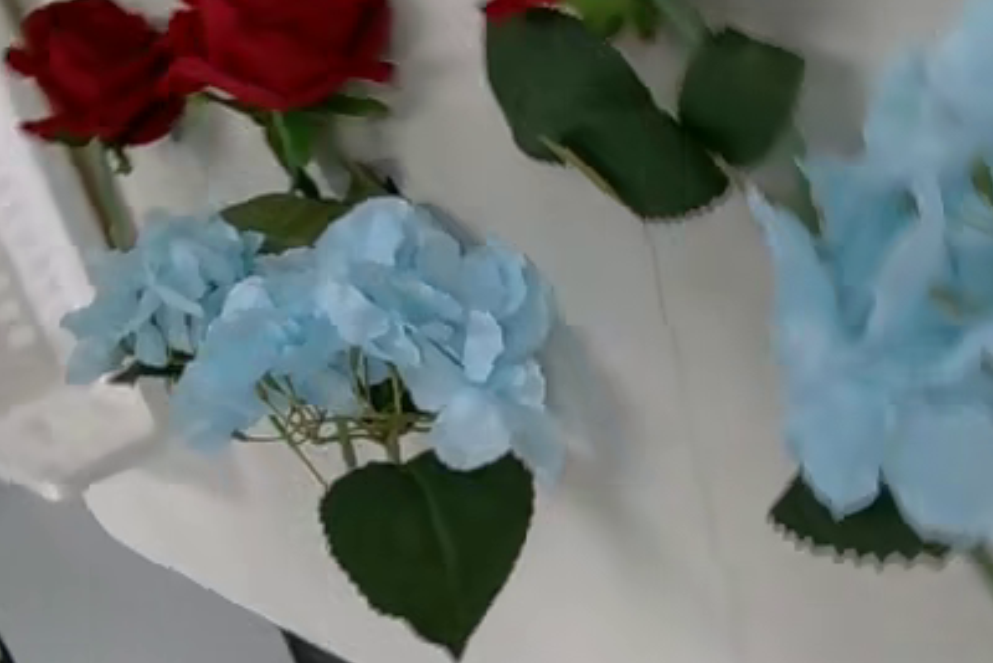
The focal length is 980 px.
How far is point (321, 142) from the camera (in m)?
0.46
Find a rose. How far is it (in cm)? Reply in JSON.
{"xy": [93, 65], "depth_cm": 47.4}
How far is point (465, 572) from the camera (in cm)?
38.2
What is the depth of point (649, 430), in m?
0.39
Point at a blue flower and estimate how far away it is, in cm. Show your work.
Pixel: (172, 286)
Endpoints: (101, 376), (203, 220)
Size in the image = √((203 − 101)² + (376 − 220)²) = 186 px
Physical size ≈ 10.3 cm
Distance from the camera = focal length × physical size ÷ size in the image = 980 × 10.3 ÷ 186 = 54.3 cm
